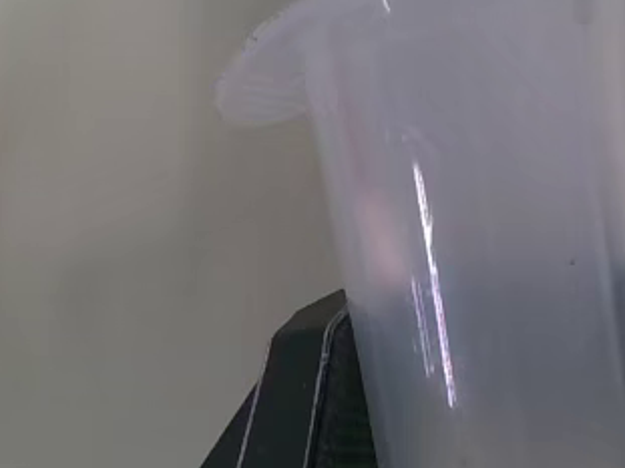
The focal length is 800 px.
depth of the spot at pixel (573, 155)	3 inches
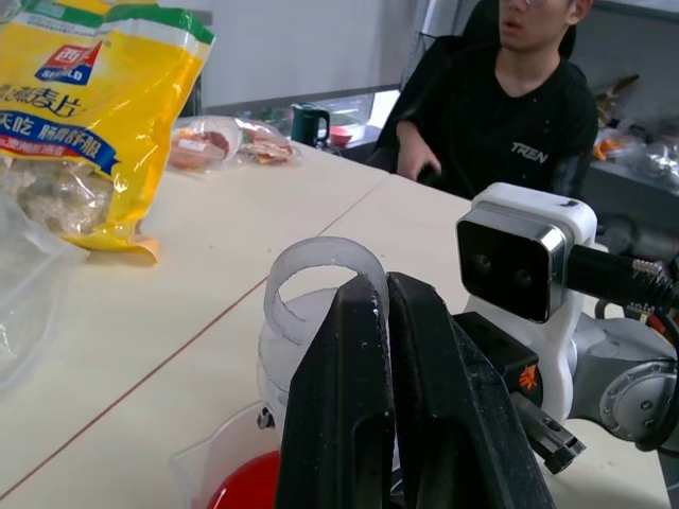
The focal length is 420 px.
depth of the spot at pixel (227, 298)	16 inches
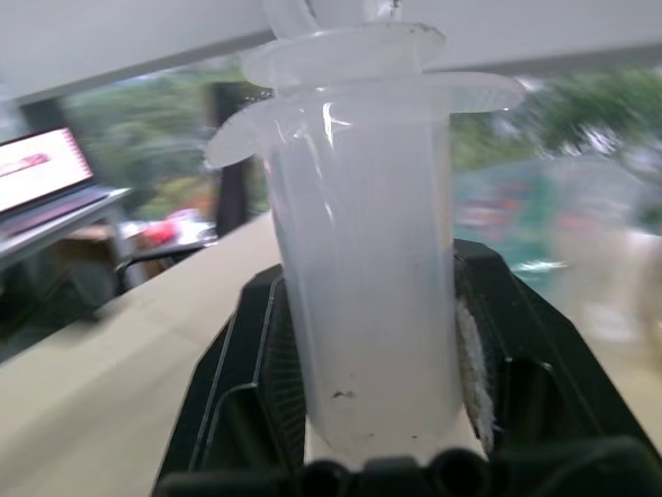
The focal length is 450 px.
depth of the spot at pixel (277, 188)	3 inches
